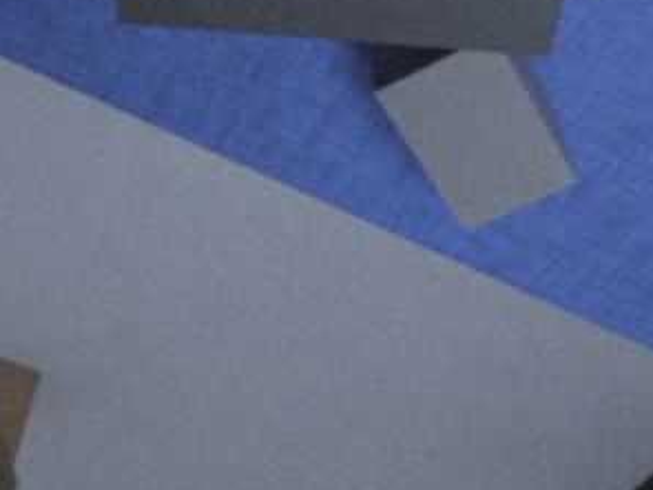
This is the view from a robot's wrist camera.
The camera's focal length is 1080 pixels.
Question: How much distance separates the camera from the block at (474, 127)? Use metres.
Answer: 0.381

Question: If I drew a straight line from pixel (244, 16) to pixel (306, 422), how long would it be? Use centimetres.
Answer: 144.3

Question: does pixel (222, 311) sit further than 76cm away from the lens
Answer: Yes.

